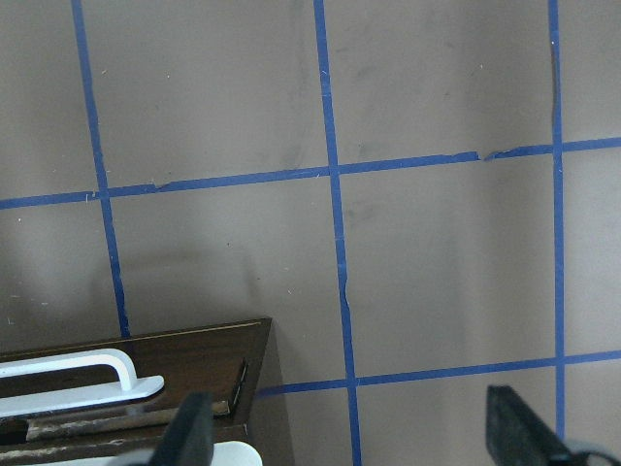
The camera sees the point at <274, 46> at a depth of 45 cm.
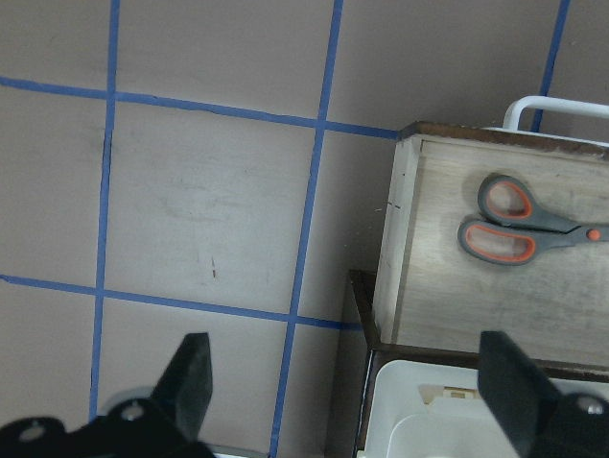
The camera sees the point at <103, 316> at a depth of 56 cm.
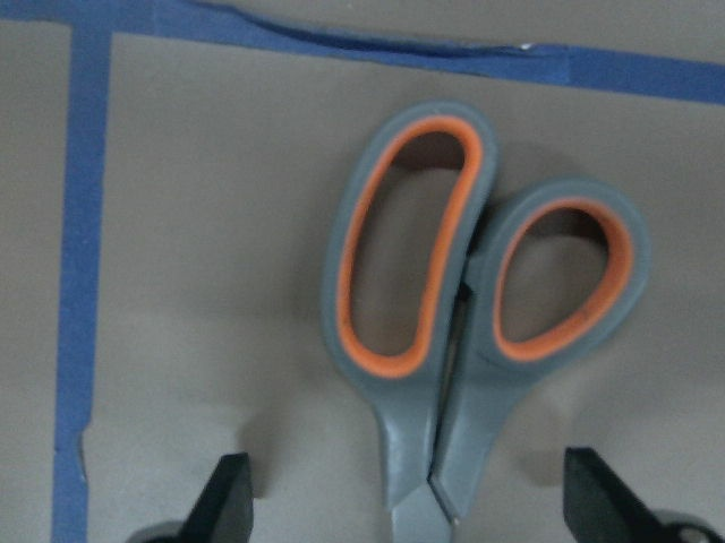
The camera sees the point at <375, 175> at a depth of 13 cm.
